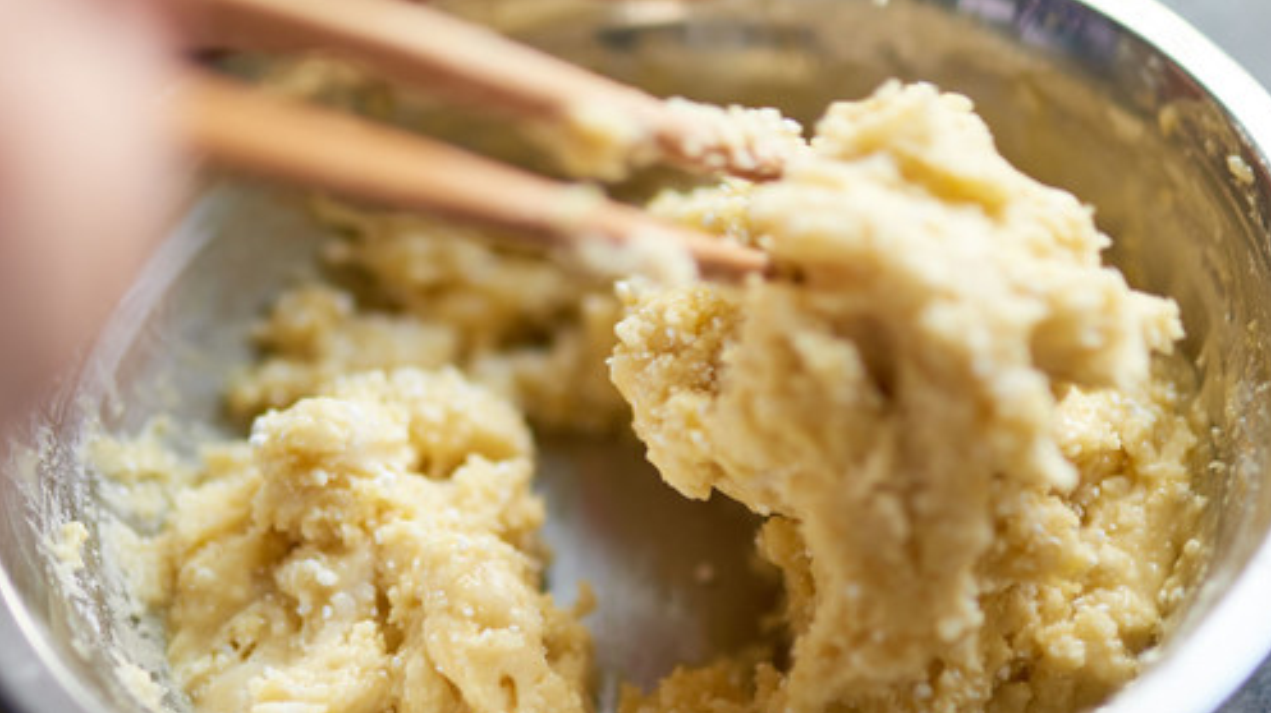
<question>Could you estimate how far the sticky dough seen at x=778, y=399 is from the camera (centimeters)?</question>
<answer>30.5 centimeters</answer>
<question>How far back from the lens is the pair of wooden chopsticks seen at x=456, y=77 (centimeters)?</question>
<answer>30.8 centimeters</answer>
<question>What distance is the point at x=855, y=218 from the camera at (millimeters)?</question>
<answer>296 millimeters</answer>
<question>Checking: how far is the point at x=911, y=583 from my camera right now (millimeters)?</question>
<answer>304 millimeters</answer>
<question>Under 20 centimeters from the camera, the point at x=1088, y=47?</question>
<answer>No</answer>
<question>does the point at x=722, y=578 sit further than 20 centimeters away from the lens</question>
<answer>Yes</answer>
